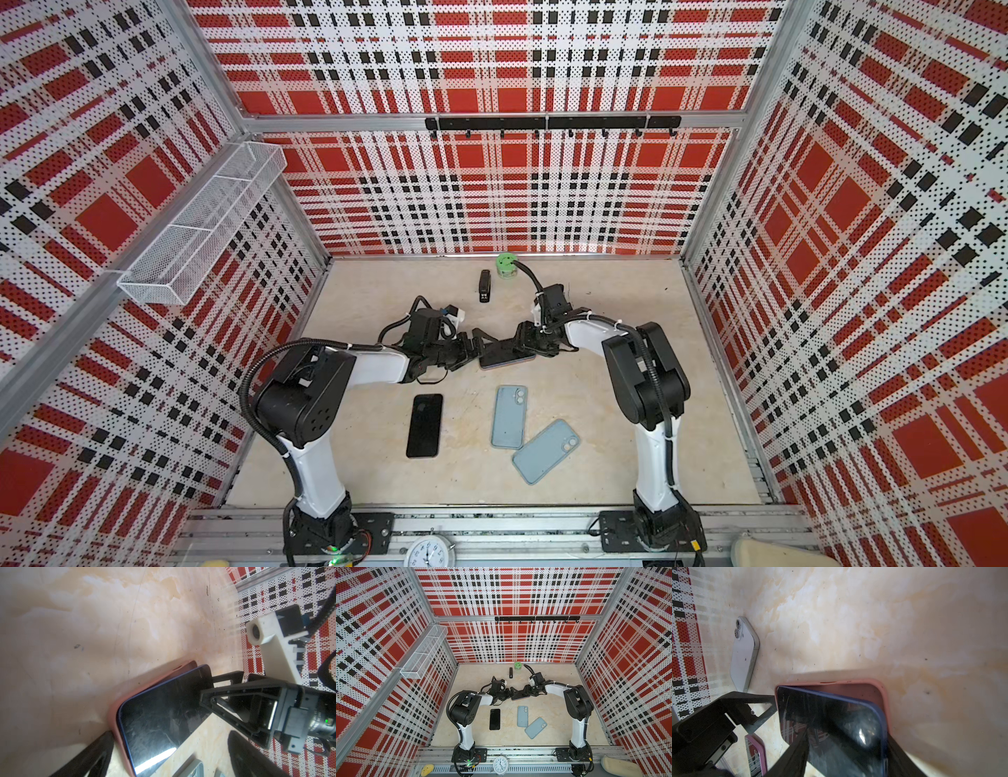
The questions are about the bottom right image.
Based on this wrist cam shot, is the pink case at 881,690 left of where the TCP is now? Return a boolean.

false

